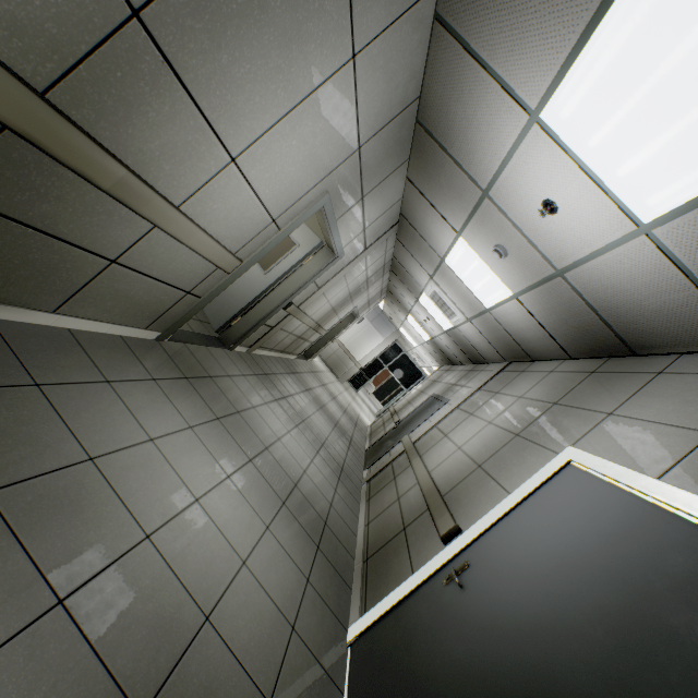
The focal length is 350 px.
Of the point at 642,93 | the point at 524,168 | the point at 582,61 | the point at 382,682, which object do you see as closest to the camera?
the point at 642,93

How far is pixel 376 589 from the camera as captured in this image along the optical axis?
291 cm

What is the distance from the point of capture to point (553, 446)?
2844 millimetres

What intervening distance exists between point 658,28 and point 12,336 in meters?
3.49

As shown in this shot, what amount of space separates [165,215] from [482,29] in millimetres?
2260

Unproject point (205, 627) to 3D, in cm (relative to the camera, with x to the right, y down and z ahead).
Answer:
(-70, 135, 169)

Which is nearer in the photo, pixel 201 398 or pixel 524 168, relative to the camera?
pixel 524 168

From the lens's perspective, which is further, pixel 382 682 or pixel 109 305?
pixel 109 305

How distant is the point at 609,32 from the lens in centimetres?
164

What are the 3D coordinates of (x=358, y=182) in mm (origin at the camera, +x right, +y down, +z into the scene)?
(97, -1737, 3645)

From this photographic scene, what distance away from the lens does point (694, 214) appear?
188cm

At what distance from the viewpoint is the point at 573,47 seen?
5.95 feet

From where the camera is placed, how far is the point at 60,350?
2.19 meters

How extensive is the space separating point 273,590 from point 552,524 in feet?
5.93

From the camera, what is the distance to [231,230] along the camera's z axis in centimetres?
282

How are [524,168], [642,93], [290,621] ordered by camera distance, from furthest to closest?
1. [524,168]
2. [290,621]
3. [642,93]

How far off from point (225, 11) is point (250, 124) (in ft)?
1.96

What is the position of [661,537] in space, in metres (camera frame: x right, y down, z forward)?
(1.41, 0.85, 1.57)

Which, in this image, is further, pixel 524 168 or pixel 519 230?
pixel 519 230

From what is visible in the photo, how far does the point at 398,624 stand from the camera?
2.32 meters

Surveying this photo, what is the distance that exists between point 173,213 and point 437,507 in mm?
3195

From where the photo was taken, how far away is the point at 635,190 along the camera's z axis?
6.75ft

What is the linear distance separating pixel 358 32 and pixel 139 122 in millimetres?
1396
